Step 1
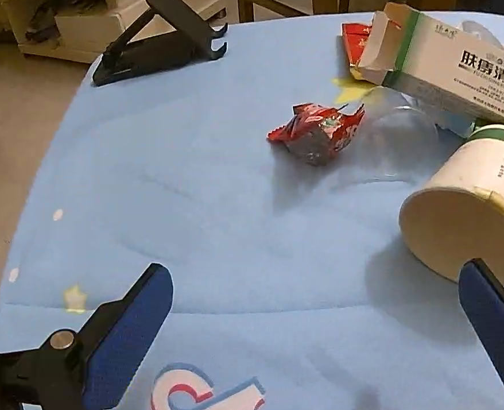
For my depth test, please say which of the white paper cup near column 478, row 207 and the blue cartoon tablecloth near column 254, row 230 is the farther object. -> the blue cartoon tablecloth
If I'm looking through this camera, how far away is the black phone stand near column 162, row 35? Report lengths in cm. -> 34.8 cm
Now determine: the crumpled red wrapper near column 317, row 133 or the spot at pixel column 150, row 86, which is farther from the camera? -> the spot at pixel column 150, row 86
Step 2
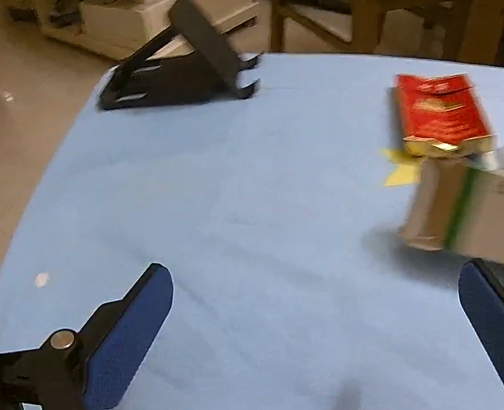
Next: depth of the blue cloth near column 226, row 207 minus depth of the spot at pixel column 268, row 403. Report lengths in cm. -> 7.3 cm
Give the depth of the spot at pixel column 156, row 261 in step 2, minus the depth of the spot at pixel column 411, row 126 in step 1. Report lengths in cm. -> -3.1 cm
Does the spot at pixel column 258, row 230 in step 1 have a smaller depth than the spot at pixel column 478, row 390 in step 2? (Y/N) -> N
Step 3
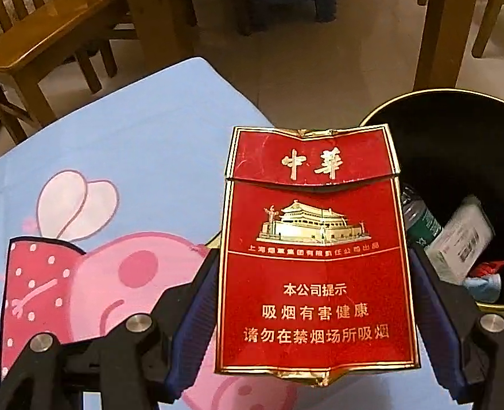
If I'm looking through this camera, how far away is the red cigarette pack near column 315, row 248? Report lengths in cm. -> 11.4 cm
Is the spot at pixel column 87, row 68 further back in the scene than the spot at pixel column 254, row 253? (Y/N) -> Y
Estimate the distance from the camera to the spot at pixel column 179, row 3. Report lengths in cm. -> 73.8 cm
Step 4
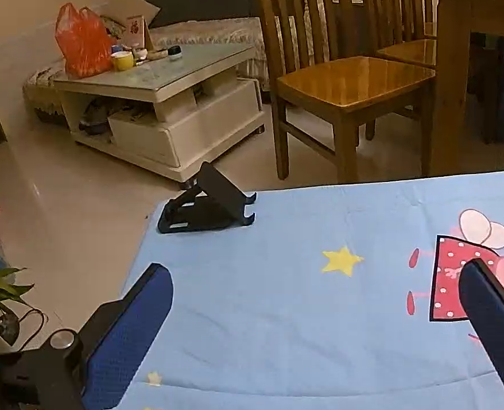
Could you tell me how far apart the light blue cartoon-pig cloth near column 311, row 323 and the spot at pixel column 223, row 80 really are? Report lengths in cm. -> 136.7 cm
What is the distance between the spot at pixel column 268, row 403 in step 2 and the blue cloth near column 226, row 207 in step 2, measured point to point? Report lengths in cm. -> 11.8 cm
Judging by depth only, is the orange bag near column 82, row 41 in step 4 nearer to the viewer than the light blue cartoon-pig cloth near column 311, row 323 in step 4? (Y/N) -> N
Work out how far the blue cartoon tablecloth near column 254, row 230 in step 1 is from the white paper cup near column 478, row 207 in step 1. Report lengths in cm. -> 12.0 cm
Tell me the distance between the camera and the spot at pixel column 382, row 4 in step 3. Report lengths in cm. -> 134.8 cm
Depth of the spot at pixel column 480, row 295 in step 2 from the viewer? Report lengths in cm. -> 8.5 cm
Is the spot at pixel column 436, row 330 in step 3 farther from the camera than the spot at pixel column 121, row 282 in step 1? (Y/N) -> N
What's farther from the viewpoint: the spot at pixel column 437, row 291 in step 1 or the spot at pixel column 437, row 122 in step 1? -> the spot at pixel column 437, row 122 in step 1
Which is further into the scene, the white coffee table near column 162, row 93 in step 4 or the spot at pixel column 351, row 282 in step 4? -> the white coffee table near column 162, row 93 in step 4
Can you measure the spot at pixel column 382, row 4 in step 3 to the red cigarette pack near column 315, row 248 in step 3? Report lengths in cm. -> 164.4 cm
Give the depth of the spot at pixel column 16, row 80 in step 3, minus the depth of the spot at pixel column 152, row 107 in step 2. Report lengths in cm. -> 27.7 cm
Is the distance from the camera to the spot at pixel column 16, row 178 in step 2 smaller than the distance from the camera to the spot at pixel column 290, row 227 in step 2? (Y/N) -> N
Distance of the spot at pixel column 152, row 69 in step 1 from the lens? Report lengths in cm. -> 32.5 cm
